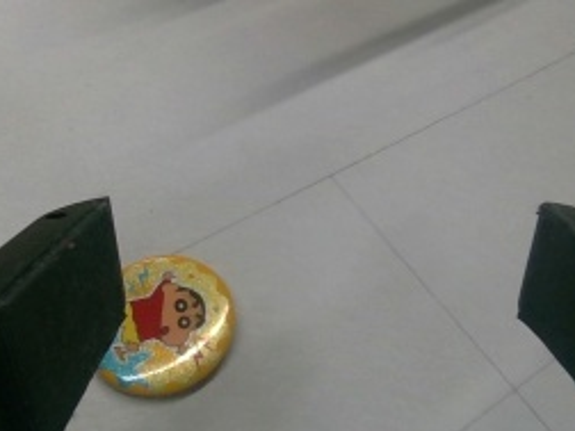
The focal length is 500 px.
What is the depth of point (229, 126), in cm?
18.9
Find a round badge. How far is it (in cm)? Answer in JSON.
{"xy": [174, 336], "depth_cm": 14.1}
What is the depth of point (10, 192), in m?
0.170
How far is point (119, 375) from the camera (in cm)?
13.6
